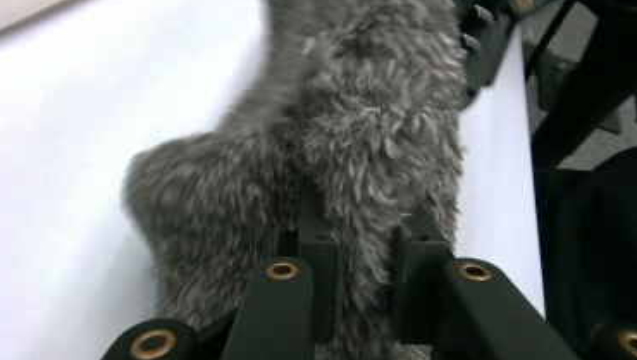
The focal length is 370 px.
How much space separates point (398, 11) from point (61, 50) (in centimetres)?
22.7

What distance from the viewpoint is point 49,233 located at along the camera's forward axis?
0.576 ft

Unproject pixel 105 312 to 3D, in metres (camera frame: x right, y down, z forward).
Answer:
(-0.094, 0.059, 0.164)

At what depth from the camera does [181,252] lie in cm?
11.5

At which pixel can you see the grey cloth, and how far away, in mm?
[371,135], 84 mm

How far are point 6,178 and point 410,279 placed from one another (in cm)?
20.6

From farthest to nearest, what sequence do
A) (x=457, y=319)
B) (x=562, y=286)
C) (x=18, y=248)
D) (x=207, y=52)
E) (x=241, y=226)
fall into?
(x=562, y=286)
(x=207, y=52)
(x=18, y=248)
(x=241, y=226)
(x=457, y=319)

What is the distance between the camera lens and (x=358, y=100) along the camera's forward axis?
87mm

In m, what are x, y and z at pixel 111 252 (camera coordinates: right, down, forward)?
(-0.099, 0.034, 0.176)

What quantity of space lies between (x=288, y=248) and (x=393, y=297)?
27 millimetres

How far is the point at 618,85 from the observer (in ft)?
1.352

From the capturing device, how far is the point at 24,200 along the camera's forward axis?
7.13 inches

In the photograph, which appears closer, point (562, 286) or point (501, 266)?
point (501, 266)

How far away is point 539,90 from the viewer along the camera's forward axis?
1.244 m

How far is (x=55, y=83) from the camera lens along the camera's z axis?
21.6cm

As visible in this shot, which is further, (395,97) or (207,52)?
(207,52)

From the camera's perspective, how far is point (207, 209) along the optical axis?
0.107 m

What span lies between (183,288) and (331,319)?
58 millimetres
